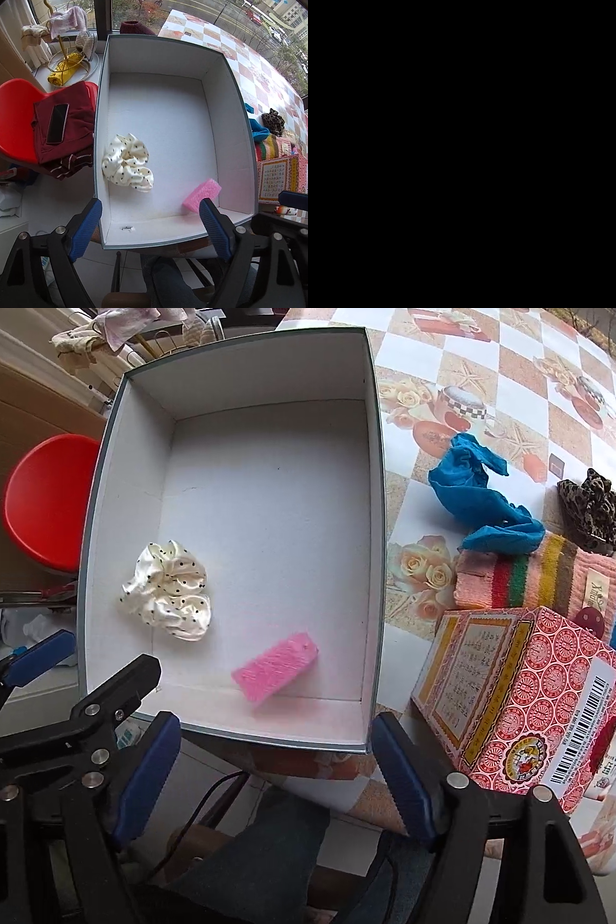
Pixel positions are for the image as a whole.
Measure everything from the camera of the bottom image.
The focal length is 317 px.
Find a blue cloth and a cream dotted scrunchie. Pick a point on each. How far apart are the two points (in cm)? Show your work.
Blue cloth: pixel (477, 497), depth ≈ 18.3 cm
Cream dotted scrunchie: pixel (167, 594), depth ≈ 25.0 cm
Difference in the image plane ≈ 24.8 cm
Depth difference = 25.0 - 18.3 = 6.7 cm
Total distance = √(difference in the image plane² + depth difference²) = √(24.8² + 6.7²) = 25.7 cm
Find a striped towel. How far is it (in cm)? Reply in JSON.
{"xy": [538, 579], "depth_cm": 16.9}
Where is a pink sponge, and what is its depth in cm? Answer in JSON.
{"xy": [274, 674], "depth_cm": 21.6}
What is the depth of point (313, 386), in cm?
21.8
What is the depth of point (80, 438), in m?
0.478
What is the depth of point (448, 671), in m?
0.174
